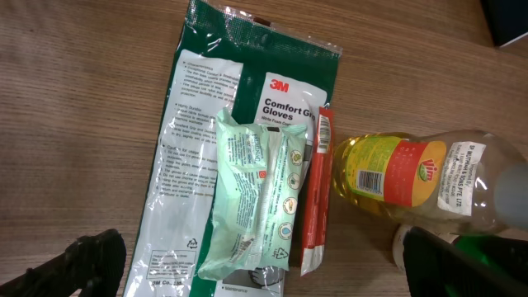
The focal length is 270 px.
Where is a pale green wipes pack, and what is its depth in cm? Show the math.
Position in the image: (261, 148)
Endpoints: (244, 268), (262, 124)
Size in pixels = sqrt((262 - 244)^2 + (268 - 124)^2) = 145 px
Real size: about 10.8 cm
Distance = focal length * real size / size in pixels = 270 * 10.8 / 145 = 20.1 cm
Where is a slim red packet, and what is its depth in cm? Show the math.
Position in the image: (316, 210)
Endpoints: (310, 271), (326, 109)
Size in pixels = sqrt((326 - 310)^2 + (271 - 109)^2) = 163 px
Real size: about 14.2 cm
Distance = focal length * real size / size in pixels = 270 * 14.2 / 163 = 23.5 cm
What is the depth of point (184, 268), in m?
0.210
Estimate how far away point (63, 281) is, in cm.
6.5
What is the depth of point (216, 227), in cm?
20.4
